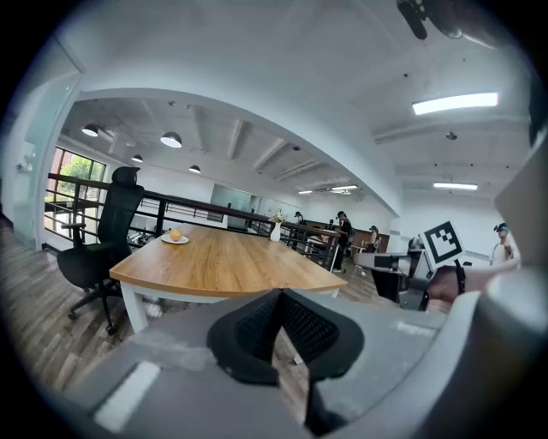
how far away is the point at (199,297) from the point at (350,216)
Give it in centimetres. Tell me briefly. It comes to 612 cm.
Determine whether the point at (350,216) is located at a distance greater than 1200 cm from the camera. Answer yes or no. No
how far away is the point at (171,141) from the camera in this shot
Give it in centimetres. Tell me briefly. Estimated at 214 cm.
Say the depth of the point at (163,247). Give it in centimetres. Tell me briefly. That's 49 cm.
